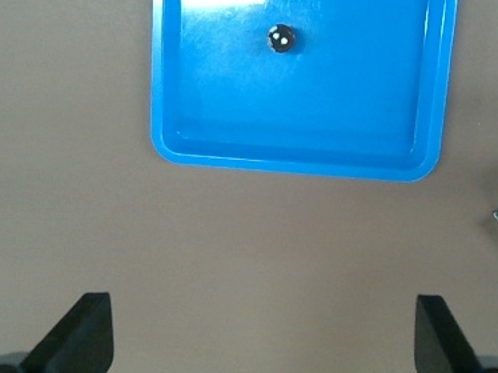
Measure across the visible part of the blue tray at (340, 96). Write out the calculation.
Actual span ≈ 33.3 cm
Edge pixels: (152, 42), (449, 64)
Span in pixels = √((449 - 152)² + (64 - 42)²) = 298 px
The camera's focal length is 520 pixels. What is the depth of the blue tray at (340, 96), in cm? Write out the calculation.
Distance = focal length · actual span / span in pixels = 520 · 33.3 / 298 = 58.1 cm
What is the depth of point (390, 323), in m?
0.659
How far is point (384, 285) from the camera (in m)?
0.650
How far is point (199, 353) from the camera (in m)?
0.677
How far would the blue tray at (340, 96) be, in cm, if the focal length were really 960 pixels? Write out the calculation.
Distance = focal length · actual span / span in pixels = 960 · 33.3 / 298 = 107.3 cm
